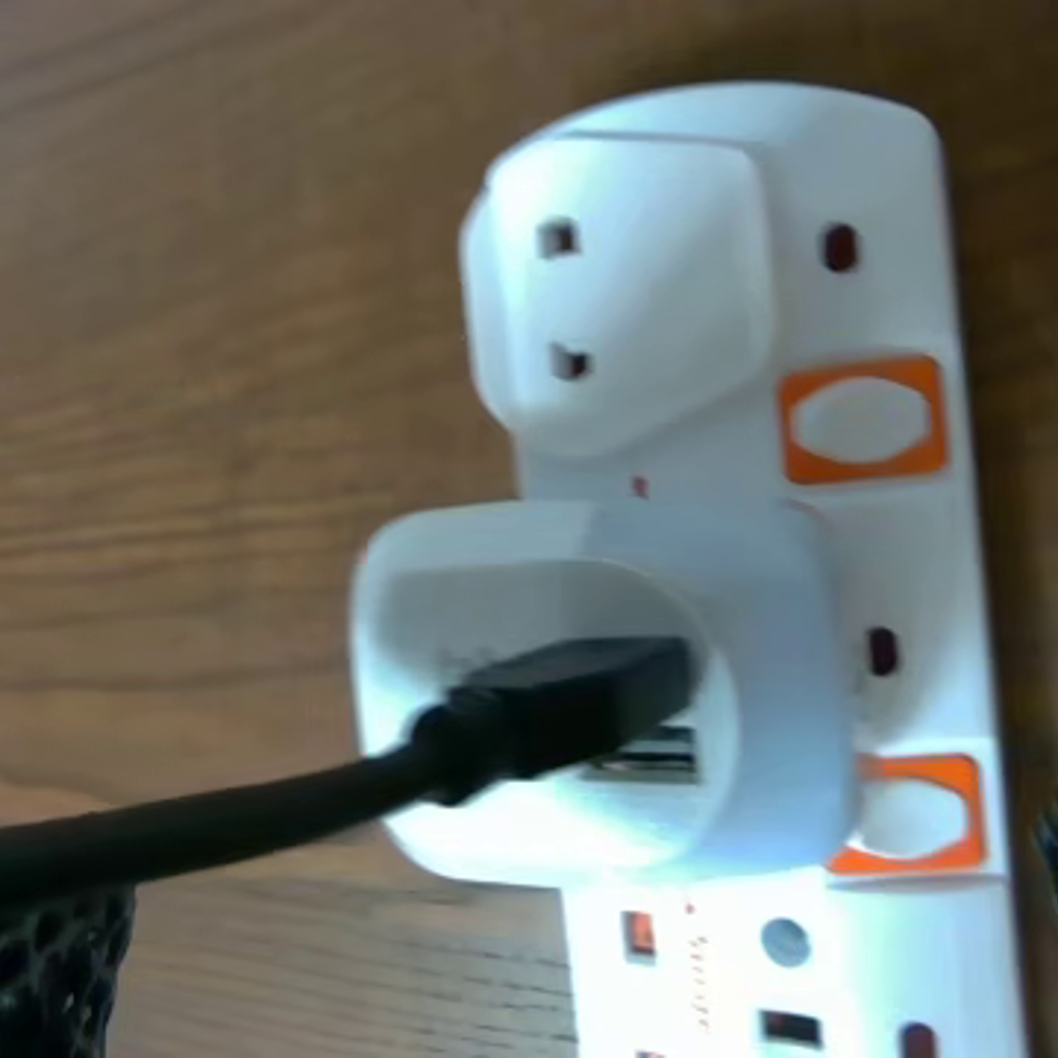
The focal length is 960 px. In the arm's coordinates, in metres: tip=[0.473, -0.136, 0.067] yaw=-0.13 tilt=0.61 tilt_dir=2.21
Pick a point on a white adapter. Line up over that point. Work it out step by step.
White adapter: at (780, 706)
Where the gripper would land: (610, 826)
Error right in the image ≈ 0.019 m
Error up in the image ≈ 0.016 m
Image right, in the arm's axes = (cos(yaw), sin(yaw)) = (cos(-0.13), sin(-0.13)) = (0.992, -0.130)
Image up, in the arm's axes = (-sin(yaw), cos(yaw)) = (0.130, 0.992)
Move = error right * image right + error up * image up = 0.019 * (0.992, -0.130) + 0.016 * (0.130, 0.992) = (0.021, 0.013) m
Goal = tip + move = (0.473, -0.136) + (0.021, 0.013) = (0.494, -0.123) m
Length of the move = sqrt(0.021^2 + 0.013^2) = 0.025 m
Lined up to begin with (within 0.02 m)? 0.025 >= 0.02, so no
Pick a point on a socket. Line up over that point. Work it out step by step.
Socket: at (909, 592)
Where the gripper would land: (610, 826)
Error right in the image ≈ 0.029 m
Error up in the image ≈ 0.026 m
Image right, in the arm's axes = (cos(yaw), sin(yaw)) = (cos(-0.13), sin(-0.13)) = (0.992, -0.130)
Image up, in the arm's axes = (-sin(yaw), cos(yaw)) = (0.130, 0.992)
Move = error right * image right + error up * image up = 0.029 * (0.992, -0.130) + 0.026 * (0.130, 0.992) = (0.032, 0.022) m
Goal = tip + move = (0.473, -0.136) + (0.032, 0.022) = (0.505, -0.114) m
Length of the move = sqrt(0.032^2 + 0.022^2) = 0.039 m
Lined up to begin with (within 0.02 m)? 0.039 >= 0.02, so no
